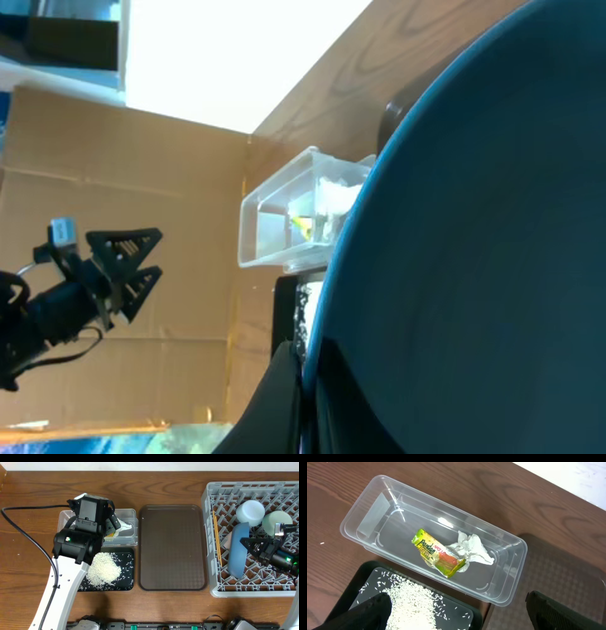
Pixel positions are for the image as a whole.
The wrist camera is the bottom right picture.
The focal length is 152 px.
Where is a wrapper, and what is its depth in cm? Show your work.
Position in the image: (435, 553)
Edges: (429, 565), (443, 545)
Size in pixels = √((443 - 429)² + (565 - 545)²) = 24 px
Real size ≈ 5.5 cm
Distance from the camera = focal length · real size / size in pixels = 152 · 5.5 / 24 = 34.8 cm
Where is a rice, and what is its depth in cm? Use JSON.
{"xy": [414, 606], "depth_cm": 33.0}
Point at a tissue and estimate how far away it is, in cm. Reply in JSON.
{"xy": [473, 548], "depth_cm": 34.0}
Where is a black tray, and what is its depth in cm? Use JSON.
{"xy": [363, 578], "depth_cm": 32.5}
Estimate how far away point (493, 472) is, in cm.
45.2
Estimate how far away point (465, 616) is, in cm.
34.1
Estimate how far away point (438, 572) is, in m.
0.345
